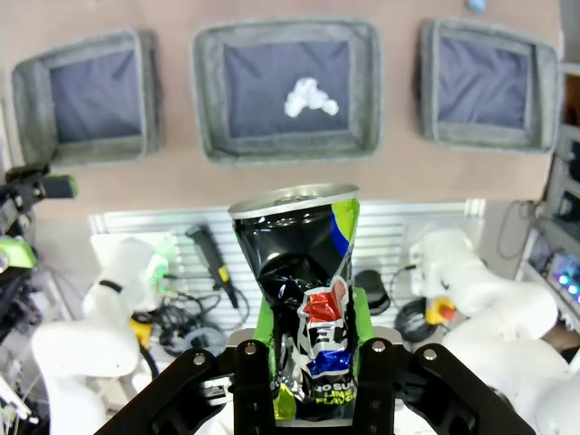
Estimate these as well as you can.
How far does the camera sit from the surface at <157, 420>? 7.9 centimeters from the camera.
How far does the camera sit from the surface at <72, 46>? 42.1 centimeters from the camera.
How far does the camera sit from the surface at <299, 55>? 49.9 centimeters from the camera.
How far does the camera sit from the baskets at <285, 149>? 56.9 centimeters from the camera.
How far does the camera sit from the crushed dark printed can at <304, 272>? 11.4 centimeters from the camera.
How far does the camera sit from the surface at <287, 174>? 60.0 centimeters from the camera.
